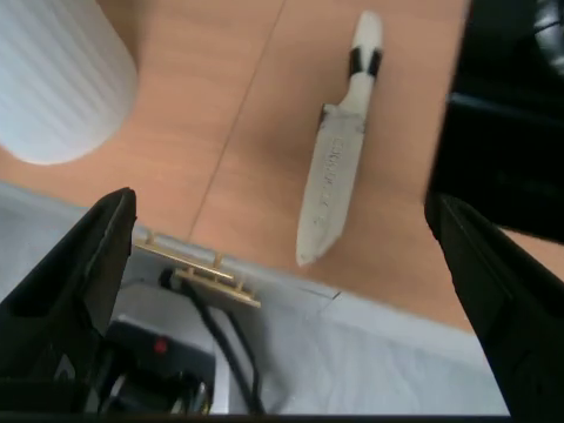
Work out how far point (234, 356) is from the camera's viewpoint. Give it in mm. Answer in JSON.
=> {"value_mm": 1070}
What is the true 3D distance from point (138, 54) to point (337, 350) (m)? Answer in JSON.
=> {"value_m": 0.920}
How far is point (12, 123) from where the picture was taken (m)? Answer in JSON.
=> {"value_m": 0.305}
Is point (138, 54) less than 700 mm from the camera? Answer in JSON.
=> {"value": true}
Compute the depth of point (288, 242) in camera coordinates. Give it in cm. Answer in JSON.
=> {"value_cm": 35.9}
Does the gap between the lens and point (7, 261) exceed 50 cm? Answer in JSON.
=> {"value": true}
